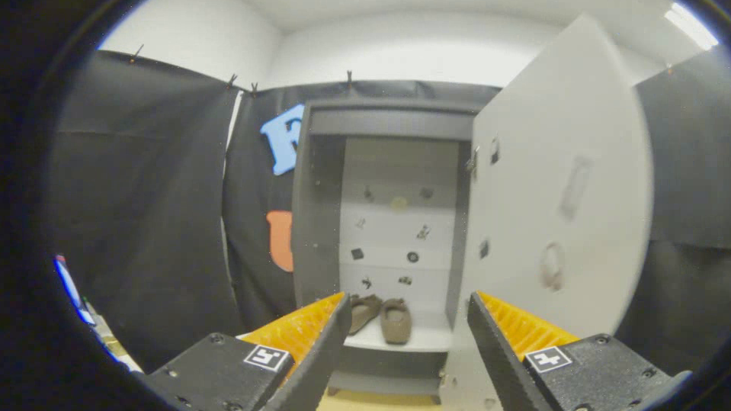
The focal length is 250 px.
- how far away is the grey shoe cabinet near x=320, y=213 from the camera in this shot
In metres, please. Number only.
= 0.607
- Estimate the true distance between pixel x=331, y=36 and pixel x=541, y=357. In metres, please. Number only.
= 1.859
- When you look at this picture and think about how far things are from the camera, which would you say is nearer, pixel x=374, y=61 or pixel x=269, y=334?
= pixel x=269, y=334
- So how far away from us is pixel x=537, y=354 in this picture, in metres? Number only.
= 0.060
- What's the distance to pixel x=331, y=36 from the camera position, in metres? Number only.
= 1.269
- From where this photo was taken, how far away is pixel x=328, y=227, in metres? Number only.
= 0.661
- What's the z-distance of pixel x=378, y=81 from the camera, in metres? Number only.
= 0.979
